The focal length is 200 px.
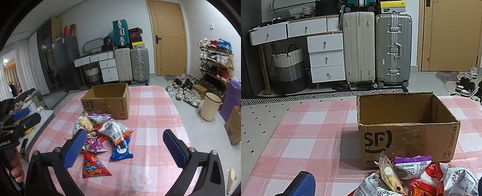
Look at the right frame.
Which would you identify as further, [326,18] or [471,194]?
[326,18]

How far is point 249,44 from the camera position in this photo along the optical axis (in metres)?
2.31

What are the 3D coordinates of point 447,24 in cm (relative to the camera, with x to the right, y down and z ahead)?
(137.0, -127.1, 291.4)

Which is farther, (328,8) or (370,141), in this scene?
(328,8)

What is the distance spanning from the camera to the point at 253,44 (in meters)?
2.26

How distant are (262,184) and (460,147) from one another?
61.1 cm

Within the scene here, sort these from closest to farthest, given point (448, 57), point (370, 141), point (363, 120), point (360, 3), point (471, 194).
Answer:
point (471, 194) < point (370, 141) < point (363, 120) < point (360, 3) < point (448, 57)

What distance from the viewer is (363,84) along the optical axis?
105.35 inches

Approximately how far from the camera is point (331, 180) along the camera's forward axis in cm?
48.0

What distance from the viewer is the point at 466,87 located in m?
2.55

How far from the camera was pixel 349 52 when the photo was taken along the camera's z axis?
2429 mm

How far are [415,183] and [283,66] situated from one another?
7.846 ft

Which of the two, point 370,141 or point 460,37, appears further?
point 460,37

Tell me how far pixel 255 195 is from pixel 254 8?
2.73 meters

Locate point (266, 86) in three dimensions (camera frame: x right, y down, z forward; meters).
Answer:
(-1.380, -0.198, 2.611)

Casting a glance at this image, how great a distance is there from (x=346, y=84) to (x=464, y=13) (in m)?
2.31

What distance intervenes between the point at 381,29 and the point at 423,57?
1170 millimetres

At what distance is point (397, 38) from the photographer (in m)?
2.37

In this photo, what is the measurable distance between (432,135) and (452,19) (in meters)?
3.11

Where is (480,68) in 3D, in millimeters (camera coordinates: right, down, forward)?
(2186, -623, 3196)

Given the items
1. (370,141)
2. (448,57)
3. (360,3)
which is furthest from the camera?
(448,57)

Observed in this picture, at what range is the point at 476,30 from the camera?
9.596ft

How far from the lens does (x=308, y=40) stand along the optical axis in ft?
7.69
